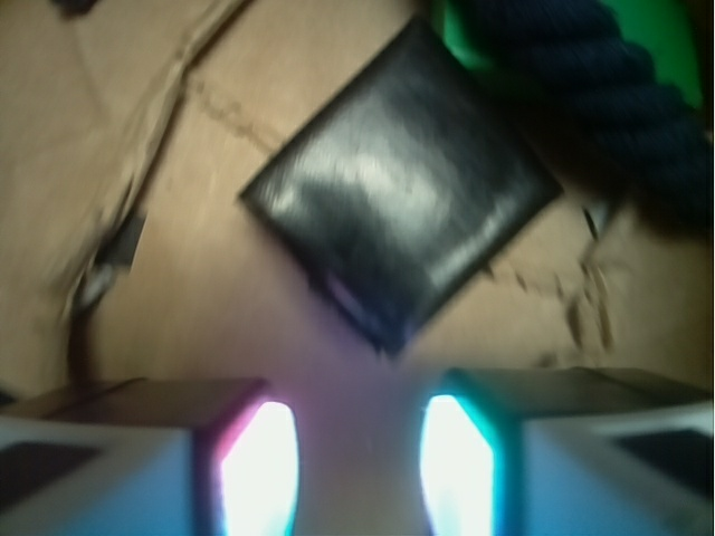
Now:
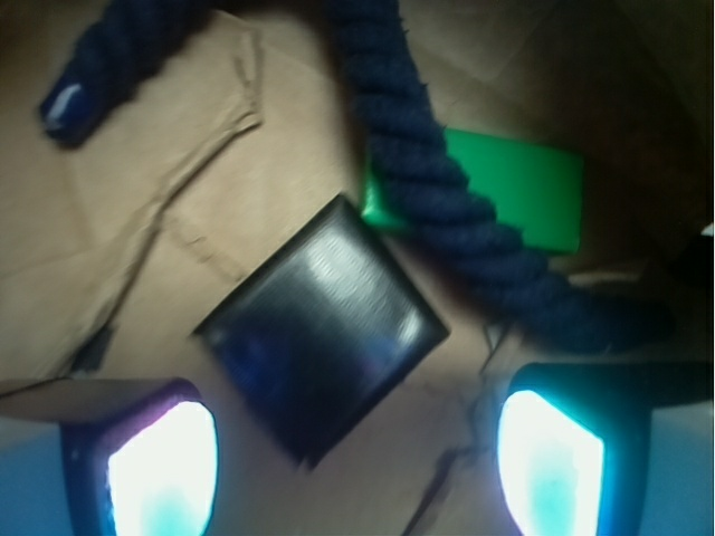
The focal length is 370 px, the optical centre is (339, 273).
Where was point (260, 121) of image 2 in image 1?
out of view
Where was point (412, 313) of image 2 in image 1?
[516, 164]
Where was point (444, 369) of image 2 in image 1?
[537, 258]
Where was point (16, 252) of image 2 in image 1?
[21, 137]
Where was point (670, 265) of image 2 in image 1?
out of view
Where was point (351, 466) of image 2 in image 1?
[430, 375]
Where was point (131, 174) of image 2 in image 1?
[149, 34]
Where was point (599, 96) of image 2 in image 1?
out of view
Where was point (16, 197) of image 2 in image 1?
[19, 75]
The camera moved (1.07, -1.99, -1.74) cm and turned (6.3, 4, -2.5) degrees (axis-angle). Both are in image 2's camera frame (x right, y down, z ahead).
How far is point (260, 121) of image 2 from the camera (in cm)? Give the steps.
Match in image 1: out of view, so can't triangulate
Depth by eye: about 10.3 cm
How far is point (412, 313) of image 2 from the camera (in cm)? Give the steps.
Match in image 1: (516, 164)
Lens distortion: small
Without the rotation = (516, 164) rotated by (-6.3, -4, 2.5) degrees = (485, 216)
Parallax in y = 216 - 313 = -97 px
Pixels from centre = 216 - 273 = -57 px
Depth = (focal length * move down - pixels from centre * move ahead) / parallax = (370 * (-1.99) - (-57) * (-1.74)) / (-97) = (-736.3 - 99.18) / (-97) = -835.48 / (-97) = 8.6 cm
